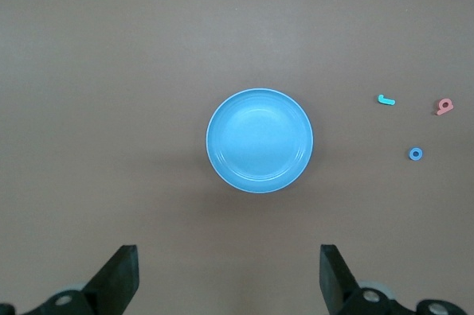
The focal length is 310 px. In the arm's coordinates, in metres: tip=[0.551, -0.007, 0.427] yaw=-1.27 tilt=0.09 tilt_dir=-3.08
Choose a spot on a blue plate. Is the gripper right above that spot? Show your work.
Blue plate: pixel (260, 130)
Spot straight below the gripper: (249, 127)
Error right in the picture ≈ 0.021 m
Error up in the picture ≈ -0.007 m
Picture right, in the arm's axes = (cos(yaw), sin(yaw)) = (cos(-1.27), sin(-1.27)) = (0.296, -0.955)
Picture up, in the arm's axes = (-sin(yaw), cos(yaw)) = (0.955, 0.296)
Move = error right · picture right + error up · picture up = 0.021 · (0.296, -0.955) + (-0.007) · (0.955, 0.296) = (0.000, -0.022) m
Target = tip + move = (0.551, -0.007) + (0.000, -0.022) = (0.551, -0.029) m
Distance to move = √(0.000² + (-0.022)²) = 0.022 m
Lined up (within 0.02 m)? 0.022 ≥ 0.02, so no
